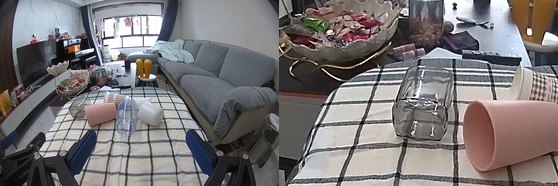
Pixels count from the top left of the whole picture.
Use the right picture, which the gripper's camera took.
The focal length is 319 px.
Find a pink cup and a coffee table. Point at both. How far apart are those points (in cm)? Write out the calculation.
Pink cup: pixel (512, 133), depth ~ 30.0 cm
Coffee table: pixel (488, 28), depth ~ 103.9 cm
Gap across the image ~ 35.8 cm
Depth gap = 103.9 - 30.0 = 73.9 cm
Total distance = sqrt(gap across the image**2 + depth gap**2) = sqrt(35.8**2 + 73.9**2) = 82.1 cm
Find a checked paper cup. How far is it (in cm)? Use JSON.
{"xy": [543, 85], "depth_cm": 37.1}
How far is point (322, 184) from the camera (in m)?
0.322
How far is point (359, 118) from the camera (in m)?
0.426
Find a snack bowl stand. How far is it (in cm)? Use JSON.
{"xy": [343, 33], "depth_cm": 72.3}
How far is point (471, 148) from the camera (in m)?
0.349
